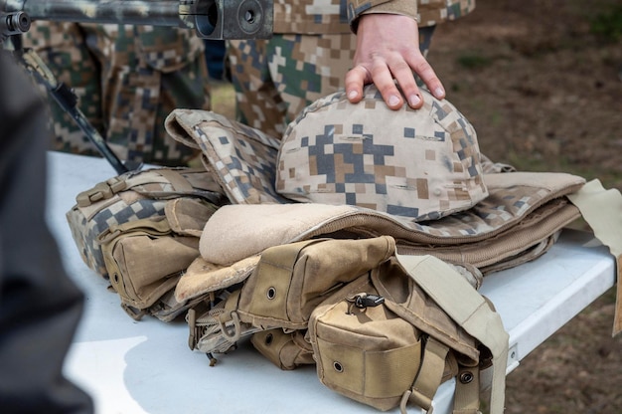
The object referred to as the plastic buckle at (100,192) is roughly 0.07 m long.
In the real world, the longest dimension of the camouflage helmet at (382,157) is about 0.25 m.
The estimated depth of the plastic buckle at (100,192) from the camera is 1.73 m.
